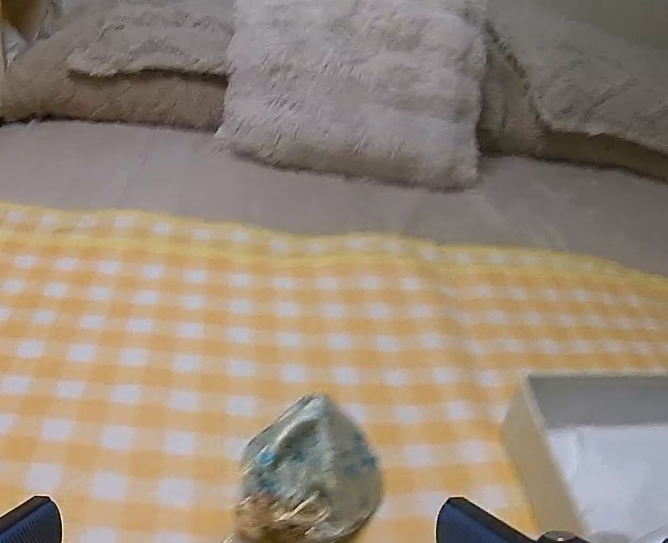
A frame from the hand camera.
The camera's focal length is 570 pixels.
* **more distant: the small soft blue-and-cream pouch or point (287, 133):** point (287, 133)
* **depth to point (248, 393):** 378 mm
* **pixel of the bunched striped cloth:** not in the image
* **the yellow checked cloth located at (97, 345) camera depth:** 384 mm
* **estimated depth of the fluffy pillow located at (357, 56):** 704 mm
